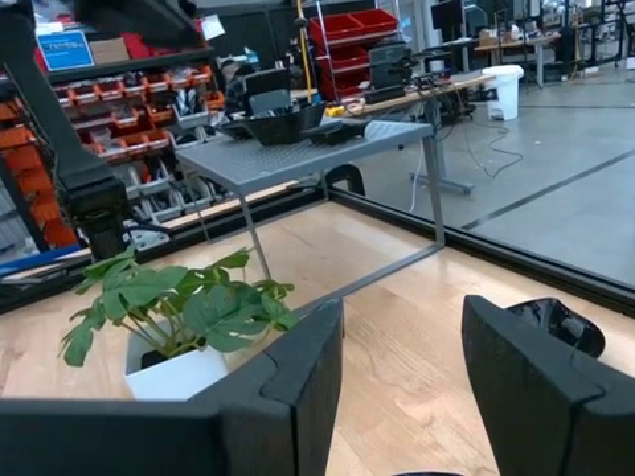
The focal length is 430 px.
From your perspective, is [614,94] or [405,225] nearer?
[405,225]

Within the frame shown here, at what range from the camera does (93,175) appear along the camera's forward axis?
637 mm

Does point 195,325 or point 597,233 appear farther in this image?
point 597,233

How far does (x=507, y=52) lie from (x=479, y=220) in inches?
155.98

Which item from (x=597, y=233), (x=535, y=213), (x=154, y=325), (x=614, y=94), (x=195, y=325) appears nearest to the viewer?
(x=195, y=325)

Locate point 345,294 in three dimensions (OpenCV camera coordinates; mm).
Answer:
(33, 63, 477)

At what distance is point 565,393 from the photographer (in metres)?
0.058

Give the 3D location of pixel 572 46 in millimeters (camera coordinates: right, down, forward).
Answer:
(3375, -2539, 5345)

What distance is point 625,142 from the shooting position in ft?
10.794

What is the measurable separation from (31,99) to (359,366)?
23.19 inches

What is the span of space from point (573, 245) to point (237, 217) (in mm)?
1953

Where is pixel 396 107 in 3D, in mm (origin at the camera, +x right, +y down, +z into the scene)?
(480, -787, 2552)

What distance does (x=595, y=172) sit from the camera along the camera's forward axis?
9.391 feet

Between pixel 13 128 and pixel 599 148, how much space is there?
3.932 metres

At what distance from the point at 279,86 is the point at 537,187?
6.209ft

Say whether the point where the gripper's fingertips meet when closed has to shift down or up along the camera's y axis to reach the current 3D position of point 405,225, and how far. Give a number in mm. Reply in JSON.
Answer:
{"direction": "up", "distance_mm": 37}

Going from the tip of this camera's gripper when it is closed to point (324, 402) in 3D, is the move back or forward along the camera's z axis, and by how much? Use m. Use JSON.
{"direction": "back", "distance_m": 0.028}

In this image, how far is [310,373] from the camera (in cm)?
6.8

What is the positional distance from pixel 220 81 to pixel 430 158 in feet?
6.456

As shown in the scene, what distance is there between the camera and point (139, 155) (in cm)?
211.4

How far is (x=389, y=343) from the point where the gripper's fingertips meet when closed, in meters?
0.289

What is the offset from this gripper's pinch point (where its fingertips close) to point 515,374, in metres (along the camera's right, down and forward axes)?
(0.015, 0.005, -0.035)

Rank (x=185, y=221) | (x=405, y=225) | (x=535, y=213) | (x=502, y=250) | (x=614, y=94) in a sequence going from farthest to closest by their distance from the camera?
(x=614, y=94) → (x=535, y=213) → (x=185, y=221) → (x=405, y=225) → (x=502, y=250)

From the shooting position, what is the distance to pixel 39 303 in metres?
0.640

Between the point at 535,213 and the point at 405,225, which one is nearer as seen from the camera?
the point at 405,225

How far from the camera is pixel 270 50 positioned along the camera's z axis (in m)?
4.139

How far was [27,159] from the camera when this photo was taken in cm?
229.9
